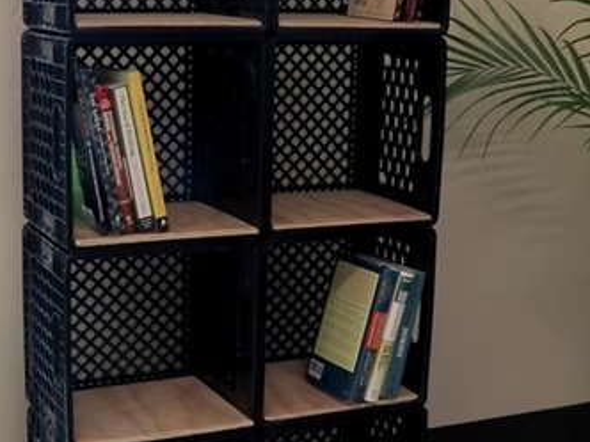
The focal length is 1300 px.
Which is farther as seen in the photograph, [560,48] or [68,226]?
[560,48]

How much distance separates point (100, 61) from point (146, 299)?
0.53 m

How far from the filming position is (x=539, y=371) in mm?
3443

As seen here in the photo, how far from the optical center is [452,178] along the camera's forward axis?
322cm

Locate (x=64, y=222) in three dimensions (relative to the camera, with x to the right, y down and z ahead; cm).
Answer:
(-42, 0, 236)

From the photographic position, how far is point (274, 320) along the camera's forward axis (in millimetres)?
2979

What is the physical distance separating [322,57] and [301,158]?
23cm

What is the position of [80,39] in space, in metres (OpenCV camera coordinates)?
(-0.38, -0.32, 2.31)

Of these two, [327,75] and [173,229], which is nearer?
[173,229]

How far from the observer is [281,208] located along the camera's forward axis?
2691mm

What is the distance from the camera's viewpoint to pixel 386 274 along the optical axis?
2654 mm

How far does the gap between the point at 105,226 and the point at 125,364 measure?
1.74 ft

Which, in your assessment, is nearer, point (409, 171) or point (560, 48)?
point (409, 171)

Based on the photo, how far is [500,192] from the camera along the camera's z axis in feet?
10.8

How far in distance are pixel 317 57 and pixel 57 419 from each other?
0.99 metres

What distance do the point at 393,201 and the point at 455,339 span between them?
62 cm

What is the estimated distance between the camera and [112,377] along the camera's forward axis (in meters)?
2.82

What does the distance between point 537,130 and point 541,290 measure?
419mm

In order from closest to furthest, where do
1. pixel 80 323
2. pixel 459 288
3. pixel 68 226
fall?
pixel 68 226 → pixel 80 323 → pixel 459 288

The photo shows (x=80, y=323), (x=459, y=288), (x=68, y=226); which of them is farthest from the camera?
(x=459, y=288)

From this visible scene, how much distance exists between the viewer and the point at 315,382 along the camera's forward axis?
280cm

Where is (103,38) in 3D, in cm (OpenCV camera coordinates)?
(-34, -33, 232)

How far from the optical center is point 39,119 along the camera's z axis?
8.22 ft
